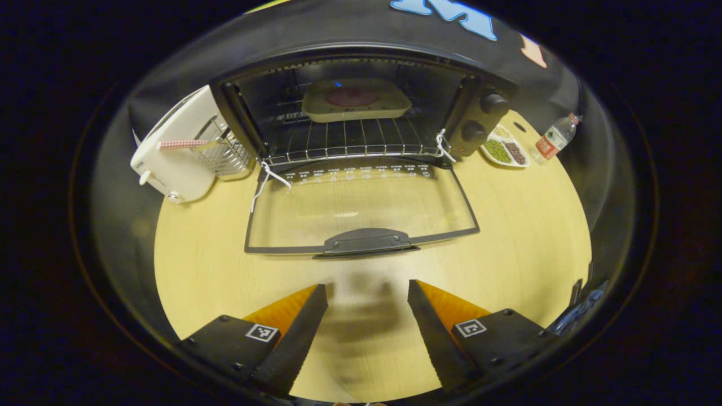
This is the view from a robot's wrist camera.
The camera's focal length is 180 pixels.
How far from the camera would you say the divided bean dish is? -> I'd say 11 inches.
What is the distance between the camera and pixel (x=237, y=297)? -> About 6 inches from the camera.
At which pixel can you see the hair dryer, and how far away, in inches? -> I don't see any hair dryer in this image.
